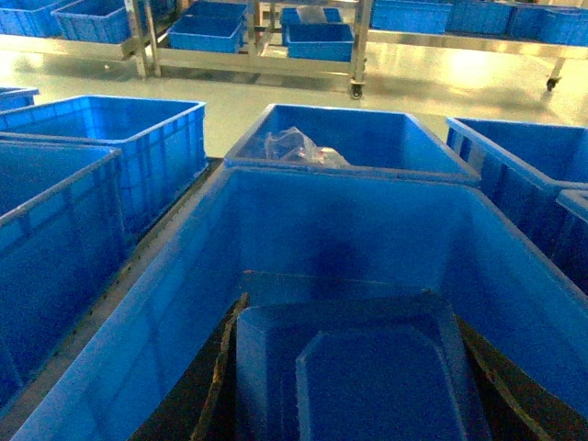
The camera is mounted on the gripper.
I want to know how far the blue bin located at 184,276 is from pixel 147,363. Roughly is fine.
Answer: Approx. 8 cm
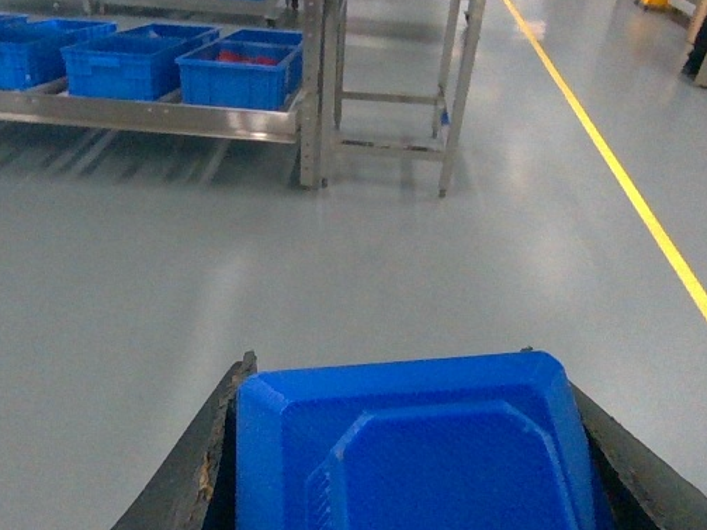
I want to know how far the blue bin located at 127,62 is from pixel 219,121. Roughly is fine.
Answer: Approx. 37 cm
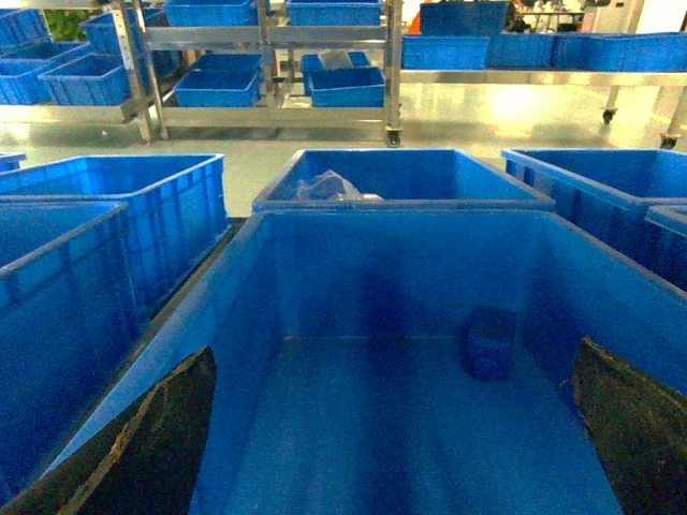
I want to know how far pixel 292,273 is from the blue bin located at 192,322. Roughly is fine.
Answer: Approx. 25 cm
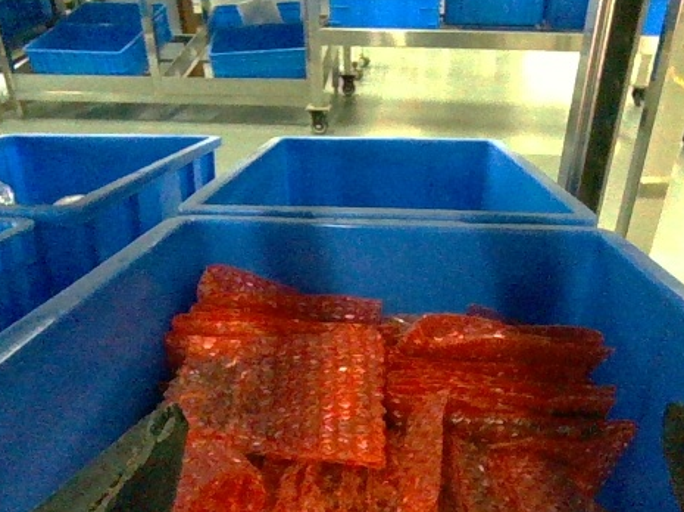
I want to know how far pixel 597,274 is from the steel post located at 608,64. Roughly is fine.
Answer: Approx. 36 cm
